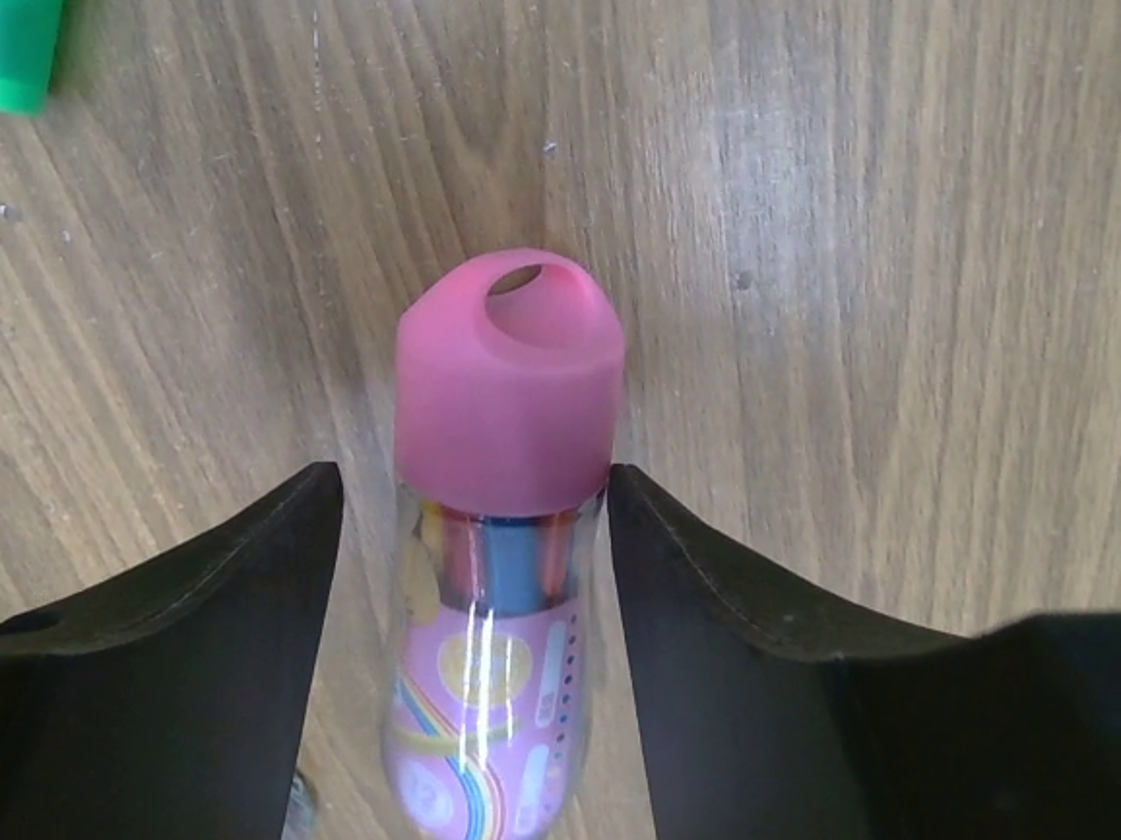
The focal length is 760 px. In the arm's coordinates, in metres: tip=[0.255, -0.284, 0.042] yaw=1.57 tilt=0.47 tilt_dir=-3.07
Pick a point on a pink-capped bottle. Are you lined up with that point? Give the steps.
Pink-capped bottle: at (507, 375)
Where the gripper would land: (473, 479)
Offset right in the picture ≈ 0.007 m
Offset up in the picture ≈ 0.027 m
Picture right, in the arm's axes = (cos(yaw), sin(yaw)) = (cos(1.57), sin(1.57)) = (0.001, 1.000)
Picture up, in the arm's axes = (-sin(yaw), cos(yaw)) = (-1.000, 0.001)
Move = offset right * picture right + offset up * picture up = 0.007 * (0.001, 1.000) + 0.027 * (-1.000, 0.001) = (-0.027, 0.007) m
Target = tip + move = (0.255, -0.284) + (-0.027, 0.007) = (0.228, -0.277) m
Length of the move = sqrt((-0.027)^2 + 0.007^2) = 0.028 m
Lined up (within 0.02 m)? 0.028 >= 0.02, so no
